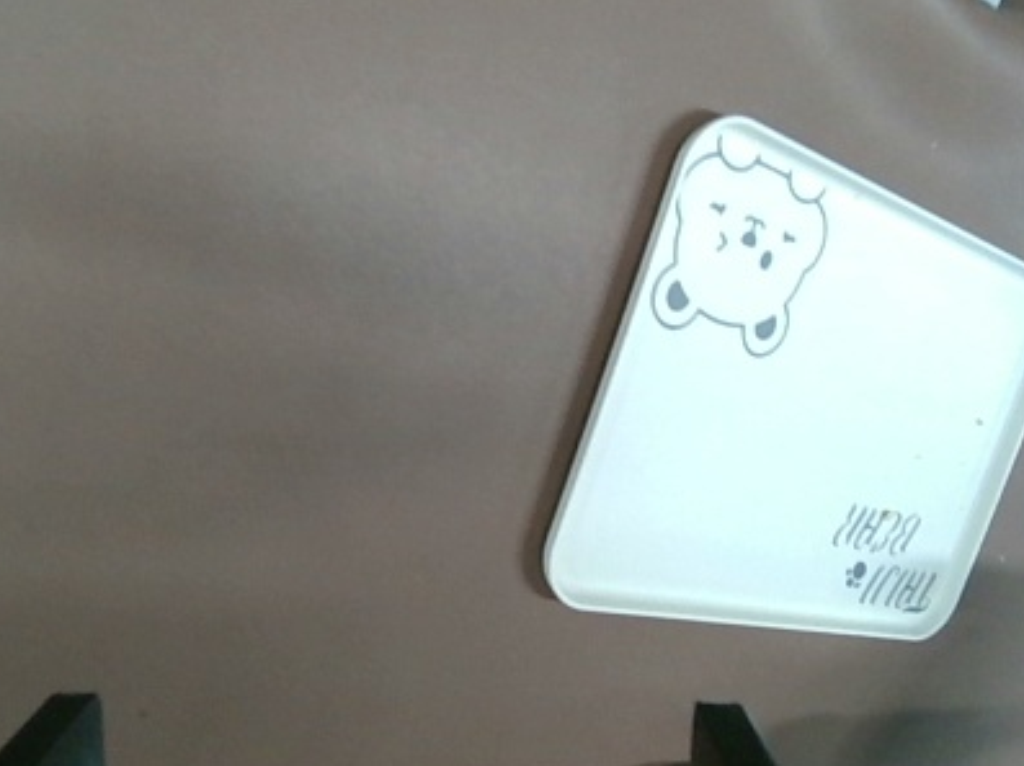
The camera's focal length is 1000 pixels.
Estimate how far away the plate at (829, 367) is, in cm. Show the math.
Physical span ~ 27.0 cm
Edge pixels: (741, 622), (889, 190)
Apparent span = sqrt((889 - 741)**2 + (622 - 190)**2) = 457 px
Distance = focal length * physical span / apparent span = 1000 * 27.0 / 457 = 59.1 cm
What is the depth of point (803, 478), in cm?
60.5
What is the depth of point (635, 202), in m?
0.491
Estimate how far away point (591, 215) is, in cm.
48.1
